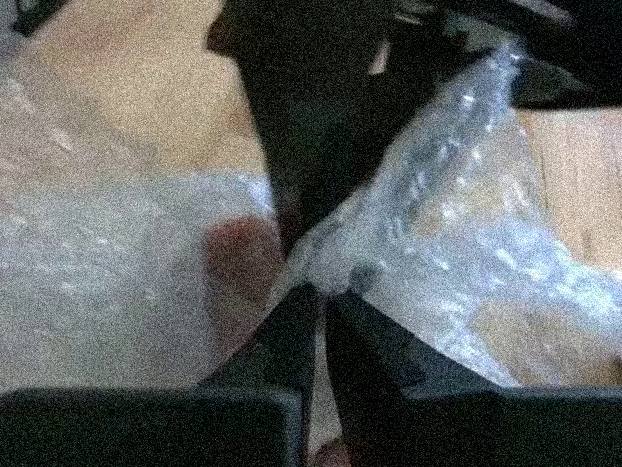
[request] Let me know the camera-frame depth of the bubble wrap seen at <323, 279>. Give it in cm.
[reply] Maybe 10.0cm.
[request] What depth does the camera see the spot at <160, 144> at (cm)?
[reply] Looks like 28.0cm.
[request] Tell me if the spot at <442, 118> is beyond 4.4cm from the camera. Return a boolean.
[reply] True
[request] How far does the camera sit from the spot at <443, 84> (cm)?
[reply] The spot at <443, 84> sits about 10.8cm away.
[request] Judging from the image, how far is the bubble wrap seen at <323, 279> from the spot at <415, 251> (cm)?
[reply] Roughly 2.7cm in a straight line.
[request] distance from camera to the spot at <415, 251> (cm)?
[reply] 11.0cm.
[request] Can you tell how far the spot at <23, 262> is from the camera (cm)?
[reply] Approximately 21.2cm.
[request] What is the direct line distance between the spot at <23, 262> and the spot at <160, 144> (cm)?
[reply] My estimate is 11.3cm.
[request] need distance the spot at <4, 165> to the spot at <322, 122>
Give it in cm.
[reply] About 24.6cm, straight-line.
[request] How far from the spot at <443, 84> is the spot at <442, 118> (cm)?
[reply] I get 1.0cm.
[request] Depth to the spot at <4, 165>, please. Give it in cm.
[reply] Its depth is about 24.6cm.
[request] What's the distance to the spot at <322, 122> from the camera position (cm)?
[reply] The depth is 9.2cm.
